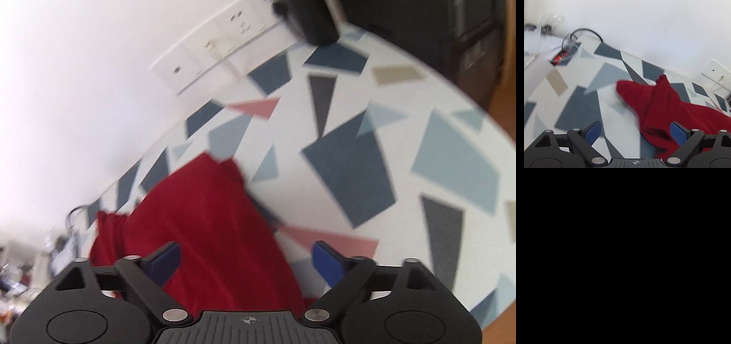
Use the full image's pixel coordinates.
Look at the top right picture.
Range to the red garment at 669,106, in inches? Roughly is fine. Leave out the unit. 12
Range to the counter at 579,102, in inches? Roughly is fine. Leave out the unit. 11
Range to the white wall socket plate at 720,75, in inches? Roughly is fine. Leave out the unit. 21
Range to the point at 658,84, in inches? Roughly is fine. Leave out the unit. 13
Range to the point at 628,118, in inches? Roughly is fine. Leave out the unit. 12
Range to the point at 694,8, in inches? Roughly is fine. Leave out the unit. 15
